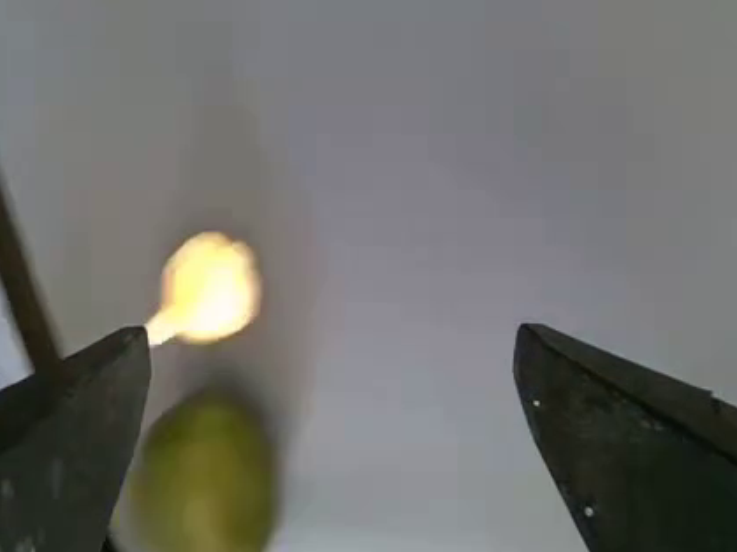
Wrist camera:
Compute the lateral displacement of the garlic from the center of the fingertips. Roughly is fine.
Roughly 41 millimetres left for the garlic.
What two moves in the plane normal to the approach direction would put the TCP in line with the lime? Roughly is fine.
Slide 39 millimetres left and 96 millimetres down.
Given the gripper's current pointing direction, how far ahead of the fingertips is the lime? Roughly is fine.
About 74 millimetres.
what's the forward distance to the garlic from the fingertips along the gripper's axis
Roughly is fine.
93 millimetres in the pointing direction.
